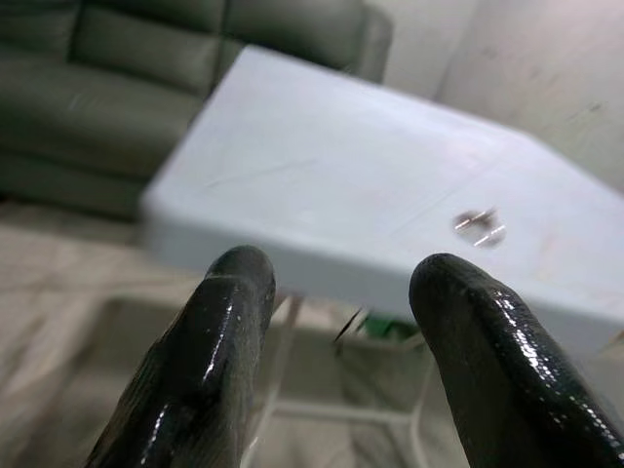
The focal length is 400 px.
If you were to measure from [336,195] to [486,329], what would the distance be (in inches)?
10.37

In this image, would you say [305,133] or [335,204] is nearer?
[335,204]

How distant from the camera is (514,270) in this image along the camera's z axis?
0.31 metres

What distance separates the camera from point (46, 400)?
0.83m

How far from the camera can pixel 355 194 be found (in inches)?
13.46

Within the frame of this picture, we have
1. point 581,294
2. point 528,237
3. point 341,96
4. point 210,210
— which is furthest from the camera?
point 341,96

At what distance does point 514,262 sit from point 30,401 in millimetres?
962

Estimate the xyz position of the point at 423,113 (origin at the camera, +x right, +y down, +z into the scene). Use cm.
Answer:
(21.4, -24.9, 79.8)

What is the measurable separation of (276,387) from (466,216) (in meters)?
0.57

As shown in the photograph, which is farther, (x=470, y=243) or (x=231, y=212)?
(x=470, y=243)

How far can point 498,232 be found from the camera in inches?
14.39

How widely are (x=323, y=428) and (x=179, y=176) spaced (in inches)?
33.66

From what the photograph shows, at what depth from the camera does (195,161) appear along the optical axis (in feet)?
0.97

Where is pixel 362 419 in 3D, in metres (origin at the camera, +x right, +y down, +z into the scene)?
(0.113, 0.470, 1.015)

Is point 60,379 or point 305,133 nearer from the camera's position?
point 305,133

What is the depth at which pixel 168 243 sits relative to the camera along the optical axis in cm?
24.5

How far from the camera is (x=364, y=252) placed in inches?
10.18

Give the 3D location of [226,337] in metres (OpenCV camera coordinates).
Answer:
(-0.014, 0.016, 0.062)

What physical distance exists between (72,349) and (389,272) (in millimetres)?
942

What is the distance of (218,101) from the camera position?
0.45 metres

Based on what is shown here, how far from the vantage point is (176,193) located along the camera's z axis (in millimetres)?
251

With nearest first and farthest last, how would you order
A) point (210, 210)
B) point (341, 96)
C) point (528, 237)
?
1. point (210, 210)
2. point (528, 237)
3. point (341, 96)

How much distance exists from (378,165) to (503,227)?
0.14 meters
